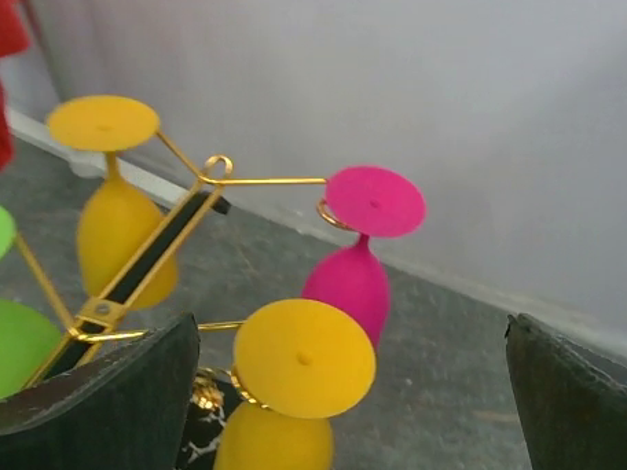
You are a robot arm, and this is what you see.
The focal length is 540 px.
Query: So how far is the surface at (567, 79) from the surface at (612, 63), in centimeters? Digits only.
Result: 4.0
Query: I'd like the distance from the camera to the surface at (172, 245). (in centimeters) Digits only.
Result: 34.2
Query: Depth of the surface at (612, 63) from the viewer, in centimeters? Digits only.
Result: 47.0
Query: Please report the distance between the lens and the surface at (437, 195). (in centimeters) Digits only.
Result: 63.4
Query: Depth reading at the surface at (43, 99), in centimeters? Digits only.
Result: 83.8
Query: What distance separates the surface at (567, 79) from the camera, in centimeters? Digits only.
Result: 49.3
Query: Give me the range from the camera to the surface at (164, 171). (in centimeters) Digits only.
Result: 80.4
